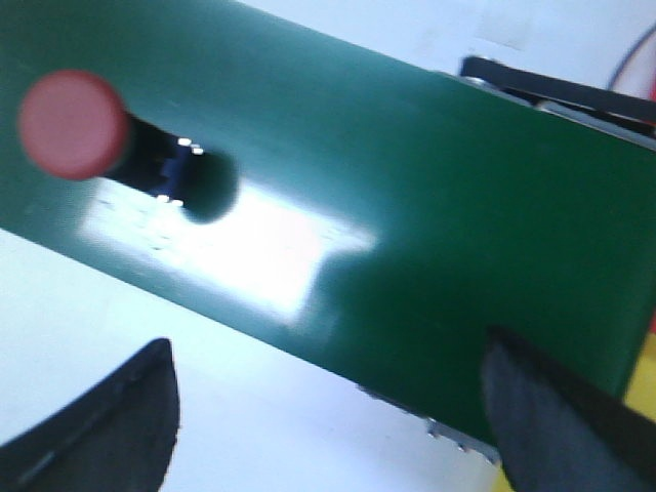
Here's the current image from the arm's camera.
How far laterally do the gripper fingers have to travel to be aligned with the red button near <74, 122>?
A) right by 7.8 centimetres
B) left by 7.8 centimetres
B
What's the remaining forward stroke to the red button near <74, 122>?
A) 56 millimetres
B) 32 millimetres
A
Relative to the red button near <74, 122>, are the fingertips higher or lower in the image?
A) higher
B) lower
B
